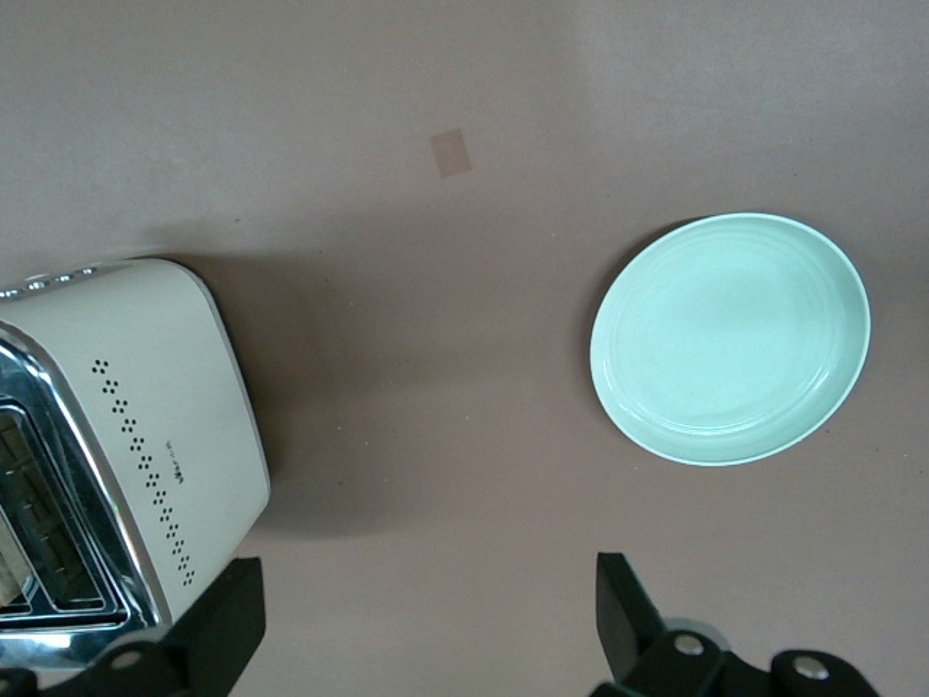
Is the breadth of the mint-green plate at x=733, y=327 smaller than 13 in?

Yes.

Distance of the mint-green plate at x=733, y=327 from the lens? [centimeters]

Approx. 42.4 cm.

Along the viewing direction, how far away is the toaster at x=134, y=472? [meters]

Approx. 0.341 m.

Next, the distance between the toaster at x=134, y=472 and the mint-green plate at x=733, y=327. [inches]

Approx. 16.7 in.

